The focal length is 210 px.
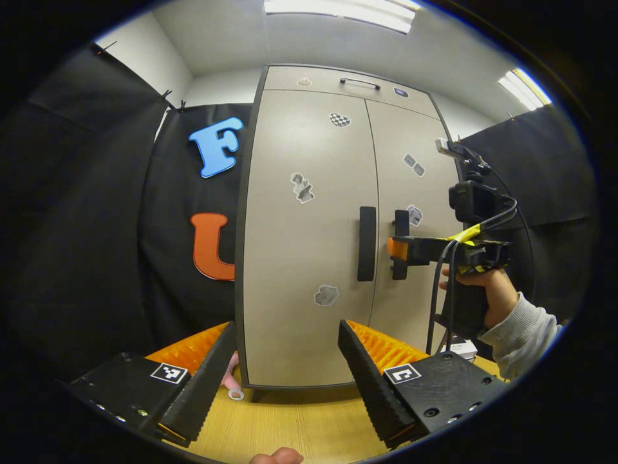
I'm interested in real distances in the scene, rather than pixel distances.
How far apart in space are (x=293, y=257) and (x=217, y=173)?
0.70 metres

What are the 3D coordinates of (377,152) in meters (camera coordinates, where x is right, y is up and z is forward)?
(0.155, 0.200, 0.410)

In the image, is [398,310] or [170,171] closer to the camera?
[398,310]

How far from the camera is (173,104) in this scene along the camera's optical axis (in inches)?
30.25

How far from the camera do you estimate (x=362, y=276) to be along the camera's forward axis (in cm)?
37.0

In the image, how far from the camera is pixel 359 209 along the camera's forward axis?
1.323 ft

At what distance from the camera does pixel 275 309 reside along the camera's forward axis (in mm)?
376

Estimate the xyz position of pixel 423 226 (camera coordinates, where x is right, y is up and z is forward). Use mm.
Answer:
(259, 15, 412)

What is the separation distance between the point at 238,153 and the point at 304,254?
753 millimetres

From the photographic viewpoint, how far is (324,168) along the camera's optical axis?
0.40m

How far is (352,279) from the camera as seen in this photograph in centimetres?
39.6

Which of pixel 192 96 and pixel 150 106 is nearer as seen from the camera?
pixel 150 106

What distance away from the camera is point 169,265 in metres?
0.73

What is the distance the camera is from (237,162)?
87.2 centimetres

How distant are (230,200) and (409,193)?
0.72 m

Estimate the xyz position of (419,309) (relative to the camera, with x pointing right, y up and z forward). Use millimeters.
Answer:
(265, -204, 407)

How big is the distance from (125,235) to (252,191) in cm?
65.5

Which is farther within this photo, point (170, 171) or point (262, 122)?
point (170, 171)

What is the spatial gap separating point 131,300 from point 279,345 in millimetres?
690

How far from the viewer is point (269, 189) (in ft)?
1.26

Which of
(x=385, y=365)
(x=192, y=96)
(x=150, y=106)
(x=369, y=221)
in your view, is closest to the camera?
(x=385, y=365)

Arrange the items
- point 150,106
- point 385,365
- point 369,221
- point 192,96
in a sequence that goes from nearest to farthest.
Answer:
point 385,365
point 369,221
point 150,106
point 192,96

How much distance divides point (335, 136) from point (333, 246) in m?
0.27
